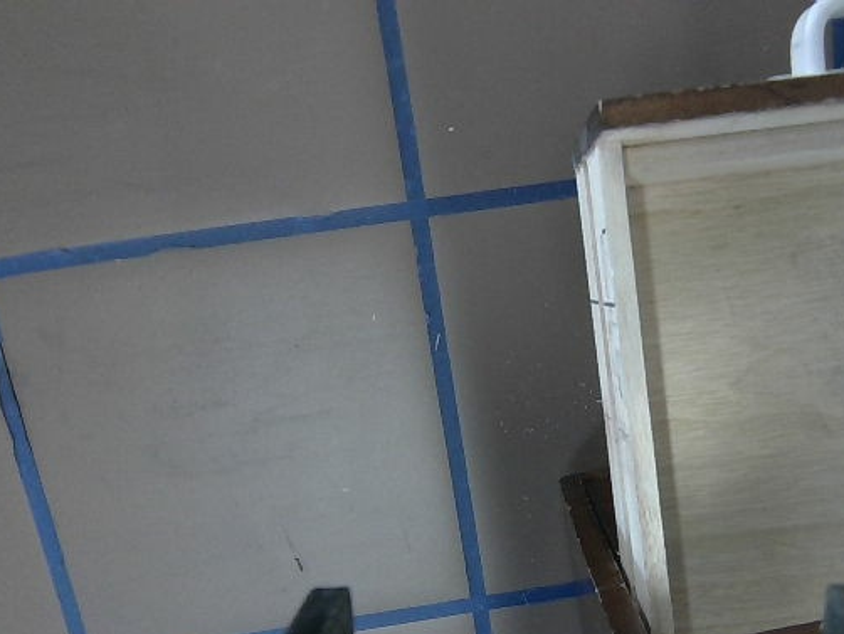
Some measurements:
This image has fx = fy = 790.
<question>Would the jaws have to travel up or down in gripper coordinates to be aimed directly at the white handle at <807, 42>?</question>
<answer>up</answer>
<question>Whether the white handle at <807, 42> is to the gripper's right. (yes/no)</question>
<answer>yes</answer>
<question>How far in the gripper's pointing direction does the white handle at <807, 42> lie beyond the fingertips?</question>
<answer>15.7 centimeters</answer>
